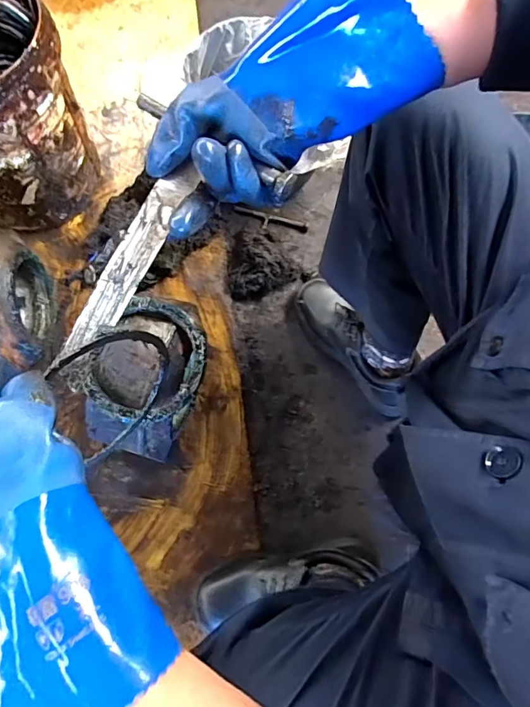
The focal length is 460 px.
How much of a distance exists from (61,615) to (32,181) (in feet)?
2.29

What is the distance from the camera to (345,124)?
0.990 feet

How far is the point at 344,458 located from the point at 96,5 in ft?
3.78

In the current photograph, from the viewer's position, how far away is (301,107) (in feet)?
0.95

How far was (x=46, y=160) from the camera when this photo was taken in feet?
2.34

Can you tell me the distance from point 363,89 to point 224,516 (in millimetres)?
624

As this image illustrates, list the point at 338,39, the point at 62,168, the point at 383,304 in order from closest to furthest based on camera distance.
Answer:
the point at 338,39
the point at 383,304
the point at 62,168

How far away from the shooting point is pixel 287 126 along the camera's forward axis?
0.29 m

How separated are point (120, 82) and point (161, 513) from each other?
89.2 centimetres

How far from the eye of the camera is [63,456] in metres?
0.28

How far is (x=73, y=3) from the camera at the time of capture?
1.00 m

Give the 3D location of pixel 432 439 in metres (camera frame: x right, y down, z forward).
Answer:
(0.113, 0.058, 0.340)

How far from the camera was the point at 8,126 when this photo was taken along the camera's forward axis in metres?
0.61

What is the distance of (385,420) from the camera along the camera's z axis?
77.7 cm

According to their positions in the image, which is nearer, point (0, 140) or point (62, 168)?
point (0, 140)

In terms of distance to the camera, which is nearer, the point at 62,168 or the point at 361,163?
the point at 361,163

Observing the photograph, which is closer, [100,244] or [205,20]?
[100,244]

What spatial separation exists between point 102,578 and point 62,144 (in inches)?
27.78

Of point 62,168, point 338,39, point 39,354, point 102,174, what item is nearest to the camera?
point 338,39

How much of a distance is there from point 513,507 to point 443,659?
146 millimetres

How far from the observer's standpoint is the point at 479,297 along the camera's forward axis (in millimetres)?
460

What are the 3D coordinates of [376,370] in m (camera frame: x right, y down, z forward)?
(0.164, 0.021, 0.721)

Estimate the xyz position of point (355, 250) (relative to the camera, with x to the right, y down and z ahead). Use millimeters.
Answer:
(109, -130, 576)
